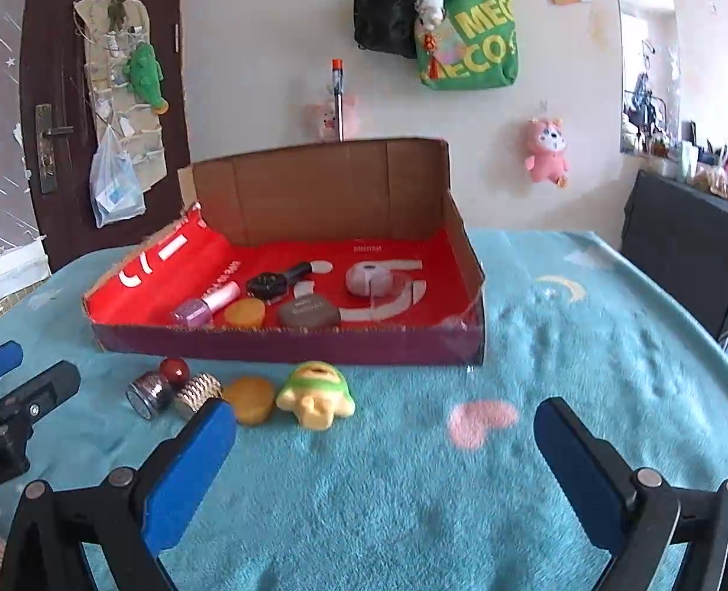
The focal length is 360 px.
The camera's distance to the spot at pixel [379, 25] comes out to 88 cm.
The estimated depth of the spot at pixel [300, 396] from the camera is 21 cm.
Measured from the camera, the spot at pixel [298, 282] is 38 cm away.
